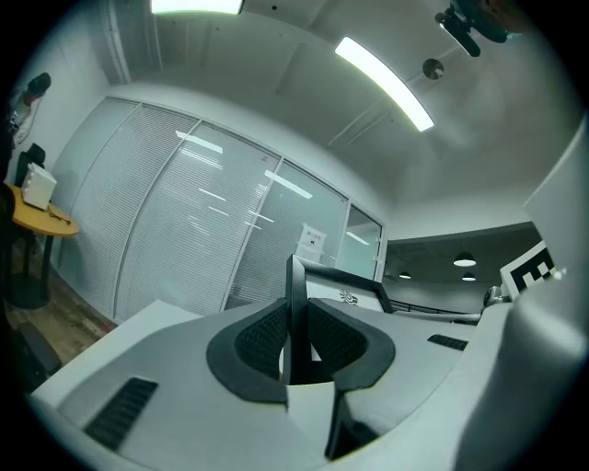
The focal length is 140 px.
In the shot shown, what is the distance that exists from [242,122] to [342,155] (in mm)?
1696

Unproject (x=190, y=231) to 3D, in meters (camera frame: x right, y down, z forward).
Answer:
(-1.058, -0.018, 1.204)

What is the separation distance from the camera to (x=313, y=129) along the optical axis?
2007mm

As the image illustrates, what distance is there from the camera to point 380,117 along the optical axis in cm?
144.7

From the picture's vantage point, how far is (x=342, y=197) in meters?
2.061

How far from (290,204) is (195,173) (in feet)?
3.796

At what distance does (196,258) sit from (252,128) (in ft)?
5.841

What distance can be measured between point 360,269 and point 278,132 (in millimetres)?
2469

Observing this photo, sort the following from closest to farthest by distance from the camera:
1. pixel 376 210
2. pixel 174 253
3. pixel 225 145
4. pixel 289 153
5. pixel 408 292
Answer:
1. pixel 174 253
2. pixel 225 145
3. pixel 289 153
4. pixel 376 210
5. pixel 408 292

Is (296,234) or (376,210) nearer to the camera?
(296,234)

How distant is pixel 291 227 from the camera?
1.644 meters

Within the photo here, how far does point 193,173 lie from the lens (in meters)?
1.264

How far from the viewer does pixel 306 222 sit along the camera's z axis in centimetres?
173.4

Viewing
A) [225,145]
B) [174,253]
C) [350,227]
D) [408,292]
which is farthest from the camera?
[408,292]

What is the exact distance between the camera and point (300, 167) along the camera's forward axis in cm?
178.7

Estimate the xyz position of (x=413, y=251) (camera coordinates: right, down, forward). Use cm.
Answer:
(499.9, 78.0, 480.6)

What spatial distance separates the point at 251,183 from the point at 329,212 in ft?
3.625

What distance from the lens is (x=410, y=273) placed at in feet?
16.913

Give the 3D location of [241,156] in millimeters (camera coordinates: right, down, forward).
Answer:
(-651, -929, 1502)

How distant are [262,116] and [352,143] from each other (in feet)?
5.625

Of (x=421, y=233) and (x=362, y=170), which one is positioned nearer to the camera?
(x=421, y=233)

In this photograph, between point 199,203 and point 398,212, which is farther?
point 398,212

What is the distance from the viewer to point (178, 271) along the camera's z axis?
43.64 inches
